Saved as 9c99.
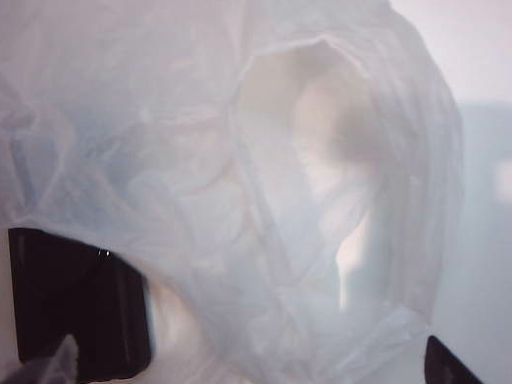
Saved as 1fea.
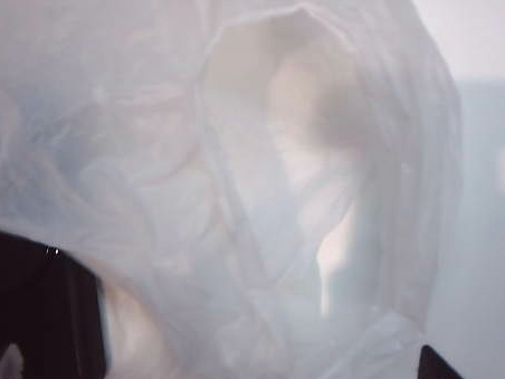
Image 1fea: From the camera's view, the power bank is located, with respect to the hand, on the left.
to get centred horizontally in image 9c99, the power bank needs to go right.
